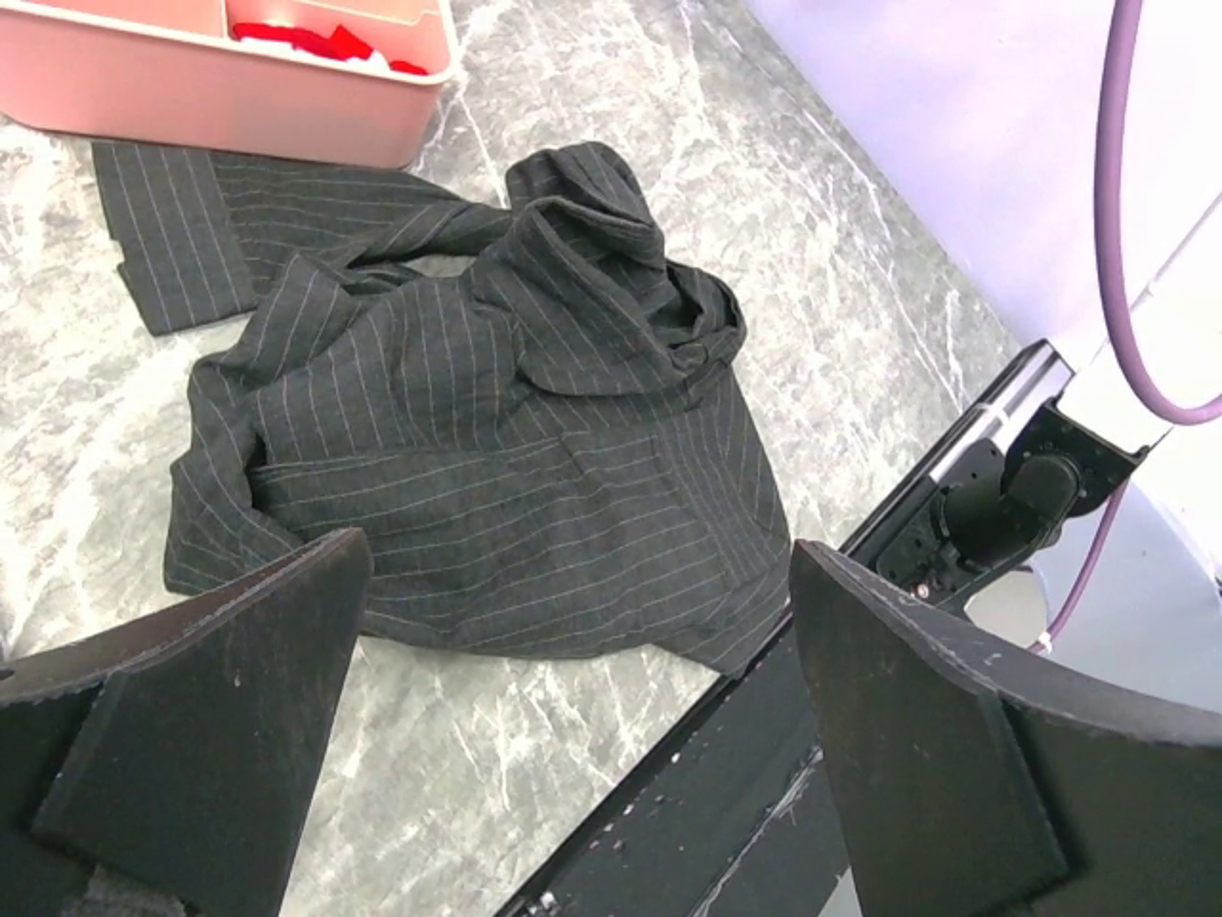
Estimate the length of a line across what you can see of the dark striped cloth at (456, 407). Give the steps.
Actual size ≈ 33.0 cm
Endpoints: (191, 407), (745, 407)
Size in the image = 745 - 191 = 554 px
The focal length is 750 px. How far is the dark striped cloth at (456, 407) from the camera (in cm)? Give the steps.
Depth = focal length × actual size / size in the image = 750 × 33.0 / 554 = 44.7 cm
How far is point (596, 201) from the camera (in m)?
0.377
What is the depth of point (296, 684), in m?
0.116
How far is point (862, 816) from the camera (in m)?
0.106
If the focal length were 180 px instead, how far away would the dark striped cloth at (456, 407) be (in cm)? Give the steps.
Depth = focal length × actual size / size in the image = 180 × 33.0 / 554 = 10.7 cm
